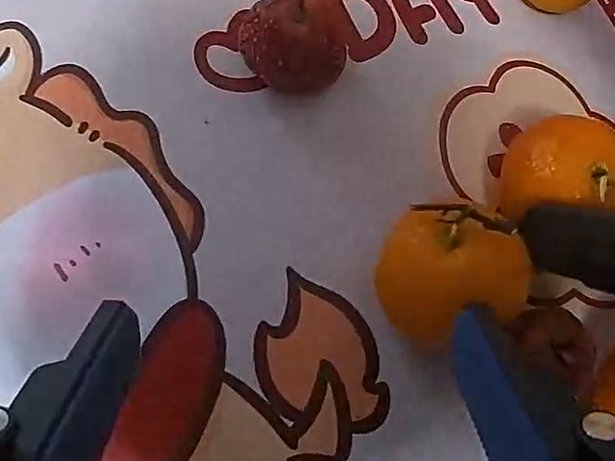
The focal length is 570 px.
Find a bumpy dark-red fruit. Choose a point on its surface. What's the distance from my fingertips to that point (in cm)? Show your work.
Where the fingertips would meet: pixel (286, 314), depth ~ 13.1 cm
Bumpy dark-red fruit: pixel (293, 36), depth ~ 15.2 cm
Ahead = object depth - fingertip depth = 15.2 - 13.1 = 2.1 cm
Right of the fingertips ~ 0.2 cm
Down from the fingertips ~ -7.1 cm
Distance = sqrt(ahead**2 + right**2 + down**2) = sqrt(2.1**2 + 0.2**2 + (-7.1)**2) = 7.4 cm
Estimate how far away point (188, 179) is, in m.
0.161
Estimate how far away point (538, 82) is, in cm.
18.4
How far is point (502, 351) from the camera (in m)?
0.095
